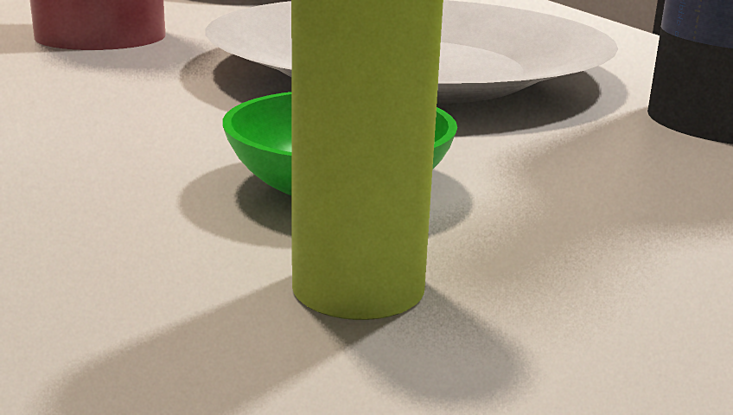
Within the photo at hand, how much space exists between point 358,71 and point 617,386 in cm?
9.4

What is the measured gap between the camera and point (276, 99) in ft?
1.08

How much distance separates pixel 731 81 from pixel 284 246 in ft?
0.69

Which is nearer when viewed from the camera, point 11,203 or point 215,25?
point 11,203

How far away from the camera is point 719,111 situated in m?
0.37

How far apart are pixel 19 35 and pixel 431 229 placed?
13.86 inches

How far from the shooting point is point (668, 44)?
0.39 metres

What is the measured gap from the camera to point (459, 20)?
0.54m

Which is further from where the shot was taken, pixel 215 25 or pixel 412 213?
pixel 215 25

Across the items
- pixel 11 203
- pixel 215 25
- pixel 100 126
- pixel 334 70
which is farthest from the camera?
pixel 215 25

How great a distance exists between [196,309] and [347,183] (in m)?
0.05

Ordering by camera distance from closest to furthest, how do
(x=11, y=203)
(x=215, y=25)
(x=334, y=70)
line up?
1. (x=334, y=70)
2. (x=11, y=203)
3. (x=215, y=25)

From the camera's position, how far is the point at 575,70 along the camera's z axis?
395 mm

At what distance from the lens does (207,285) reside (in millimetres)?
241

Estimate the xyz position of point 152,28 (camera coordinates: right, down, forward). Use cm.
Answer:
(-12.5, -10.4, 51.3)

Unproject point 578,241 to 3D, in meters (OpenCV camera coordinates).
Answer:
(0.067, 0.011, 0.276)

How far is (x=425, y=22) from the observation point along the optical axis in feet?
0.66

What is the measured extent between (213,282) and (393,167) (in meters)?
0.07

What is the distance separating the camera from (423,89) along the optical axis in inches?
8.22

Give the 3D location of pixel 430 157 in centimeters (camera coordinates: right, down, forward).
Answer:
(1.6, -1.2, 22.1)

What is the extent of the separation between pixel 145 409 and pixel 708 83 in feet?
0.92

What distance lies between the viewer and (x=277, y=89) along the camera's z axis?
1.412ft
